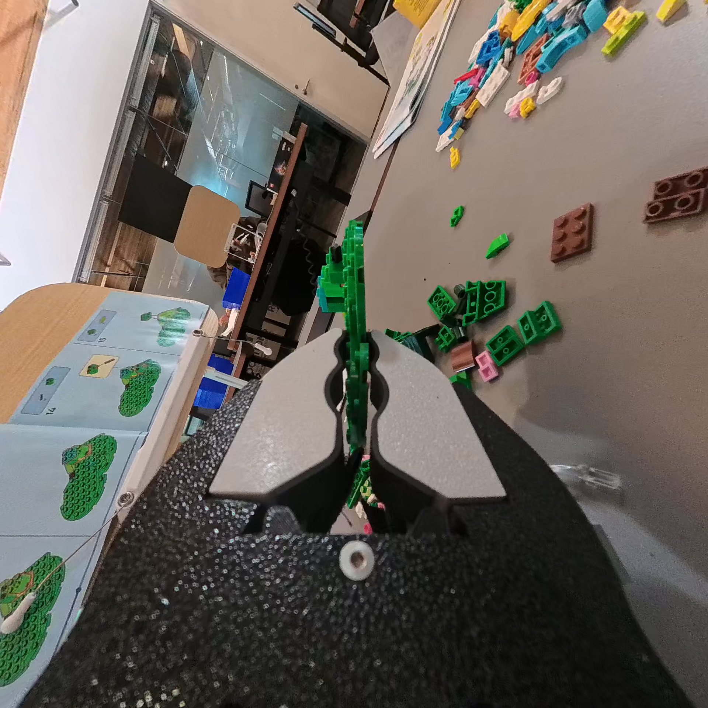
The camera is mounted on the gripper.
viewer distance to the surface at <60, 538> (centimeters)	23.5
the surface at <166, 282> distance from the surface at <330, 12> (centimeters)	298.4
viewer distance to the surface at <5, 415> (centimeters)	28.1
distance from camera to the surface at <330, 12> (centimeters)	258.3
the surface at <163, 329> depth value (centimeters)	37.9
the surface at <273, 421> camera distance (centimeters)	8.0
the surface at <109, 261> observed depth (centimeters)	338.6
